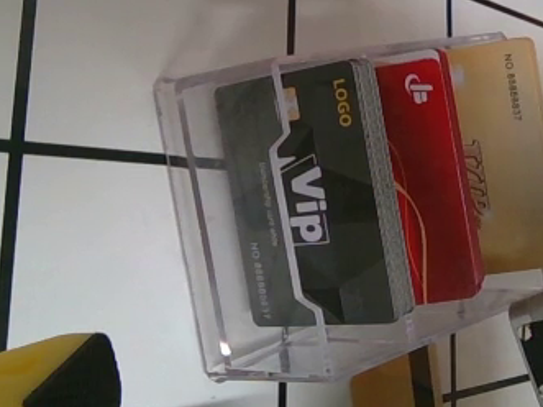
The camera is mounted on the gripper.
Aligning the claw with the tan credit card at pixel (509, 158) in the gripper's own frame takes 2.4 inches to the right and 1.7 inches down.
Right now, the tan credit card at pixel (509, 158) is 6.3 inches from the gripper tips.
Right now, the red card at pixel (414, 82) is 5.7 inches from the gripper tips.
